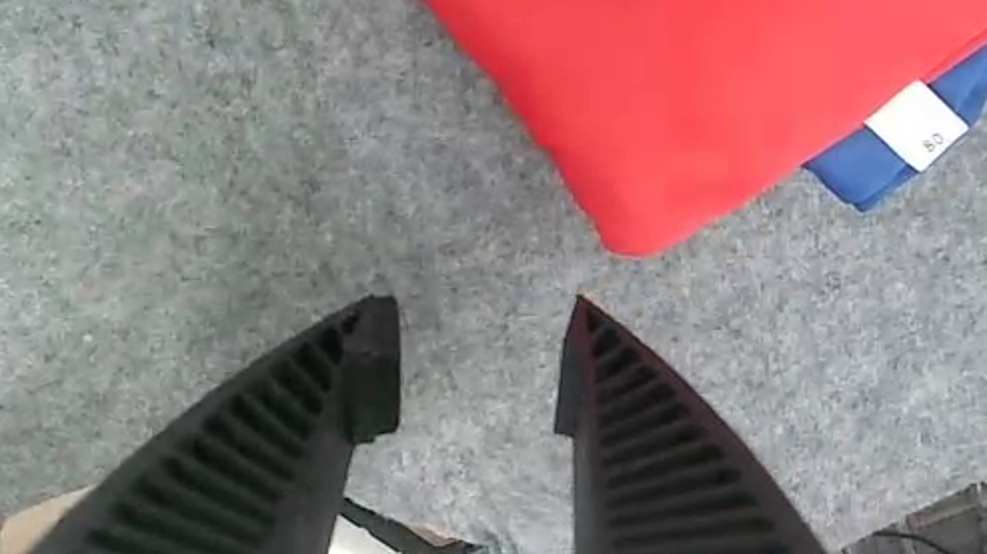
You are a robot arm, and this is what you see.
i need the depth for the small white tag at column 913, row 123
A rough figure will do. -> About 20 centimeters.
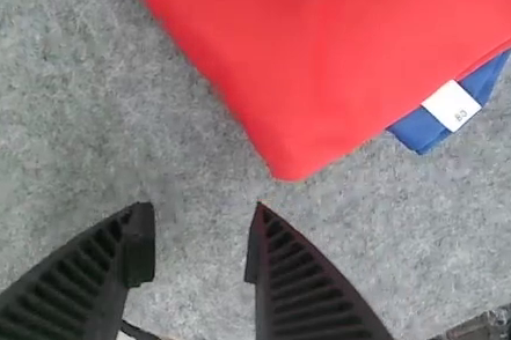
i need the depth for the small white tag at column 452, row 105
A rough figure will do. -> About 20 centimeters.
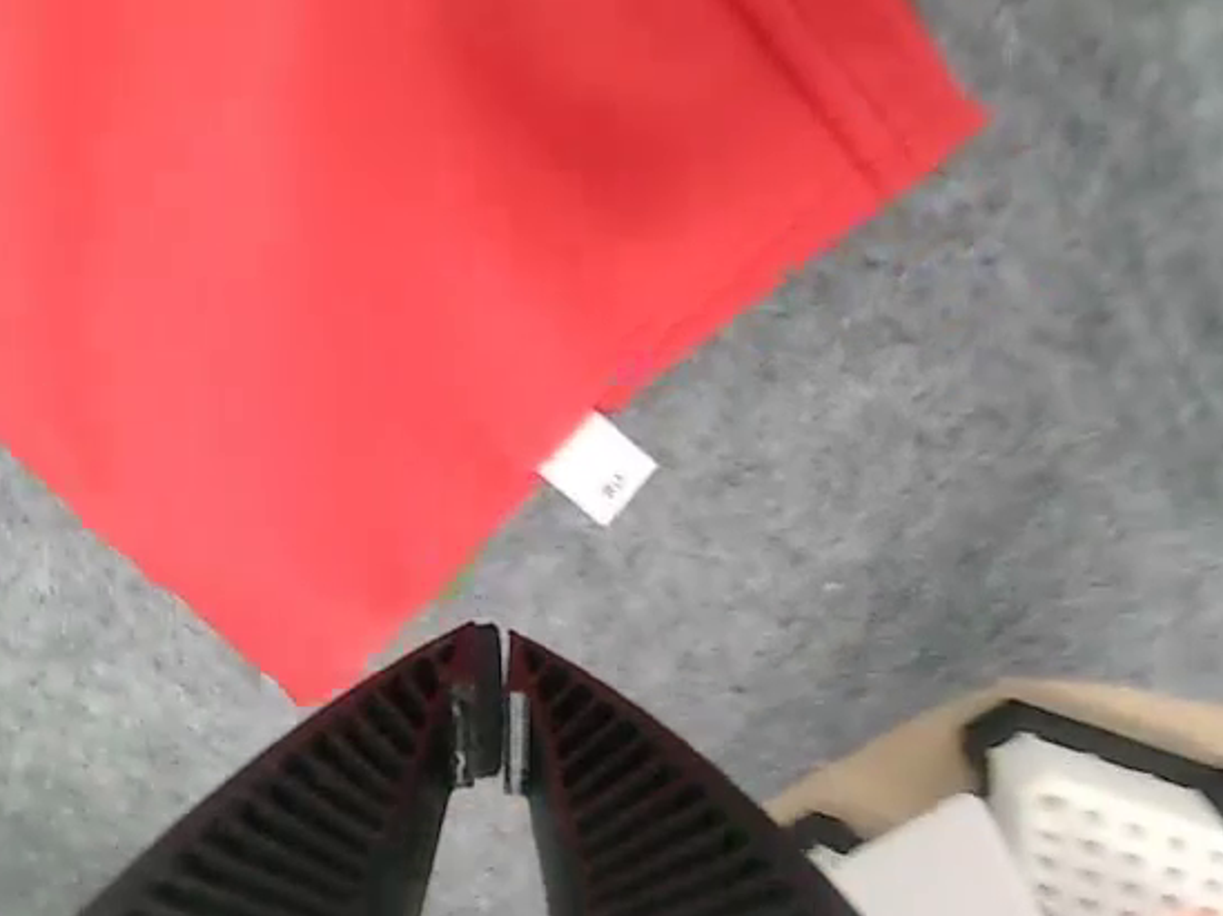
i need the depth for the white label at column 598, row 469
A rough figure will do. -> About 21 centimeters.
